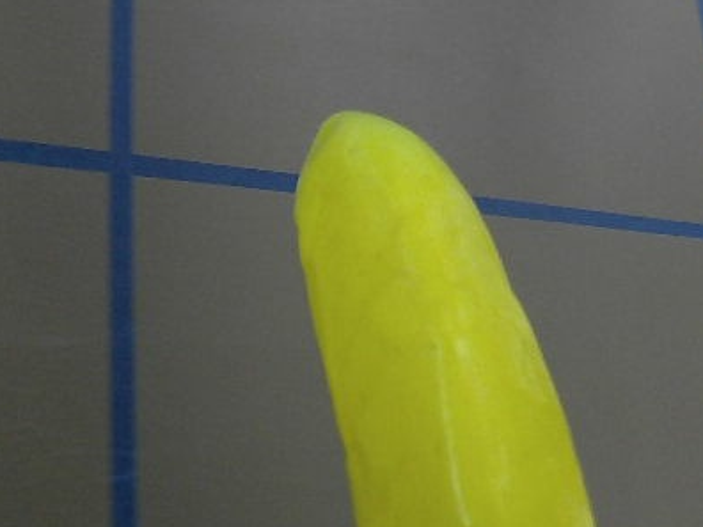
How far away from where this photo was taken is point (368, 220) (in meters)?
0.158

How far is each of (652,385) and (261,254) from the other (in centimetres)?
24.2

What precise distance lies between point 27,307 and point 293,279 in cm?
11.6

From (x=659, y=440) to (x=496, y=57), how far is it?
0.242 meters

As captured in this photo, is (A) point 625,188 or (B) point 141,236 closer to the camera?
(B) point 141,236

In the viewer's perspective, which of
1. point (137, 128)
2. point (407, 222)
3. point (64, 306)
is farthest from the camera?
point (137, 128)

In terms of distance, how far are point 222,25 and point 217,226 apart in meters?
0.104

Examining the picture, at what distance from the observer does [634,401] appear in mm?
461

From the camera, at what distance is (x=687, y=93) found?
0.538 m

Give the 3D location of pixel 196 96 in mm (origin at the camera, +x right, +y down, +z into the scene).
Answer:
(-74, -80, 400)

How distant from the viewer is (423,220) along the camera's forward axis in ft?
0.506

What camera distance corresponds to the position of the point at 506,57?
0.482 metres

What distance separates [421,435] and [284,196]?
0.280 metres

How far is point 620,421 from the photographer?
453 millimetres

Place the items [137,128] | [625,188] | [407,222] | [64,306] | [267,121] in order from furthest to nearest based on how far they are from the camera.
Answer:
[625,188], [267,121], [137,128], [64,306], [407,222]

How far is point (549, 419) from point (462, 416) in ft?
0.058

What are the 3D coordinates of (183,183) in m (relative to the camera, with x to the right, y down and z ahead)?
(-0.077, -0.037, 0.388)

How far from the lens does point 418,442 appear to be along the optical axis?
0.448 ft

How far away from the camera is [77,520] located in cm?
33.7

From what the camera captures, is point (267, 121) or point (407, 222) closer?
point (407, 222)

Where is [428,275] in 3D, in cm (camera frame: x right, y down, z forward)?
(1.4, 0.2, 14.7)

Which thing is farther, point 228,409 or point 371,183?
point 228,409

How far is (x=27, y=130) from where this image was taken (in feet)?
1.200
